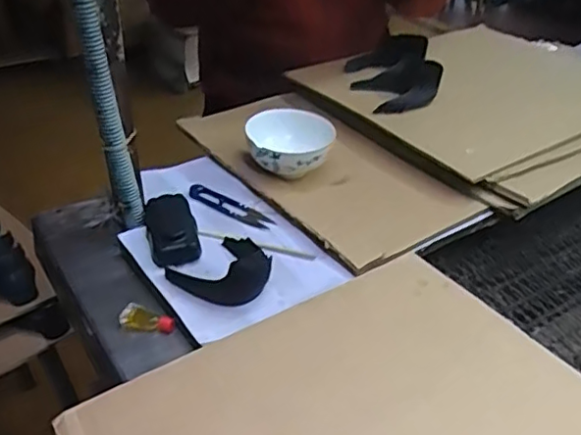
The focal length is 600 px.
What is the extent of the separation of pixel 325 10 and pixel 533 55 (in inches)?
15.90

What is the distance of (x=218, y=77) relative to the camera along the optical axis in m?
1.118

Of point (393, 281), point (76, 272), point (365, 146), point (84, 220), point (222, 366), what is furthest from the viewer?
point (365, 146)

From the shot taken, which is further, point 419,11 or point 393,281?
point 419,11

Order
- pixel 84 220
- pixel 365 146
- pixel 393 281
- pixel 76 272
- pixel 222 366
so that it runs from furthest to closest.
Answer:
1. pixel 365 146
2. pixel 84 220
3. pixel 76 272
4. pixel 393 281
5. pixel 222 366

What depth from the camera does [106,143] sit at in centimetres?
62.9

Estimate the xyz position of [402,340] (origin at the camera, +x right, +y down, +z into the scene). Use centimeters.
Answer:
(9.8, 10.7, 52.6)

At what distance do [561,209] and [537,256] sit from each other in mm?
121

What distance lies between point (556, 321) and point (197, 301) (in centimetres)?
40.4

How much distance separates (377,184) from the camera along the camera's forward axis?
2.509 feet

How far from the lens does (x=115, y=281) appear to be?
643 mm

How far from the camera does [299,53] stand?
3.480ft

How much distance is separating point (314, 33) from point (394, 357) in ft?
2.162

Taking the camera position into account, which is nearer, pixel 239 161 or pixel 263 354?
pixel 263 354

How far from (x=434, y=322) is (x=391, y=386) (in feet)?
0.279

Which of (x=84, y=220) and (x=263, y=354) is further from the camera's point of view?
(x=84, y=220)

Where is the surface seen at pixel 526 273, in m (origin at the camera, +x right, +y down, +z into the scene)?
(0.292, 0.070, 0.747)

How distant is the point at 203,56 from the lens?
1.082m

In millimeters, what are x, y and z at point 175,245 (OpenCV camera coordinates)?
(-120, 29, 629)

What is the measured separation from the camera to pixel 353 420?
458 millimetres

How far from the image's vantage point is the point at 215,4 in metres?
0.927

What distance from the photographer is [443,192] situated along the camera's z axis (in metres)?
0.765

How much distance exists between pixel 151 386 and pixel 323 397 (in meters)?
0.135
